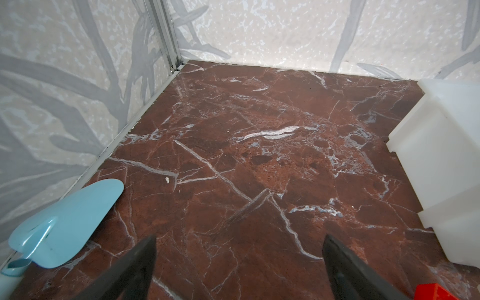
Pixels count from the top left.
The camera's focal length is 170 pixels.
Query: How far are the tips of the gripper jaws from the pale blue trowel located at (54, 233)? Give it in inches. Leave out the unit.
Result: 7
